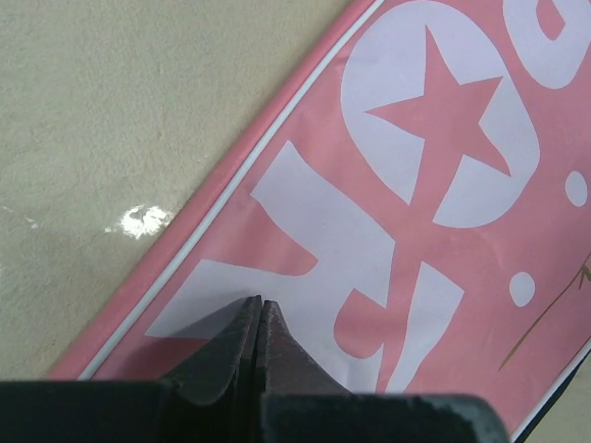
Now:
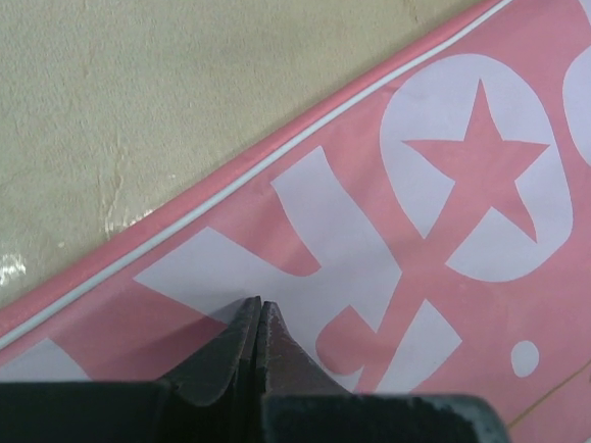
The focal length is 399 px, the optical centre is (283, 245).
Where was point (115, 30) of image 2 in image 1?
[188, 93]
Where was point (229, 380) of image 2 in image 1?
on the gripper
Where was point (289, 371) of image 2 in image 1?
on the gripper
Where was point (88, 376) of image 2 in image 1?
hidden
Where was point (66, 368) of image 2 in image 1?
hidden
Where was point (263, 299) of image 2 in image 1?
moved
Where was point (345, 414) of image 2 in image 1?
on the gripper
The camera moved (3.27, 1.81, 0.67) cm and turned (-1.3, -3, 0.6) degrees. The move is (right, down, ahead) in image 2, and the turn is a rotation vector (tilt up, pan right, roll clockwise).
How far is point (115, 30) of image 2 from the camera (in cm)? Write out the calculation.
Match in image 1: (188, 93)
Lens distortion: small
With the camera's turn undone = (188, 93) rotated by (1.3, 3, -0.6) degrees = (207, 85)
Disparity in x = 207 - 115 = 92 px
Pixels from centre = 207 - 283 = -76 px
Depth = (focal length * move right - pixels from centre * move ahead) / disparity = (399 * 3.27 - (-76) * 0.67) / 92 = (1304.73 - (-50.92)) / 92 = 1355.65 / 92 = 14.7 cm
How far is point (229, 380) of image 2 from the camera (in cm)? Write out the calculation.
Match in image 1: it moves with the camera, so can't triangulate
Estimated depth: about 7.9 cm
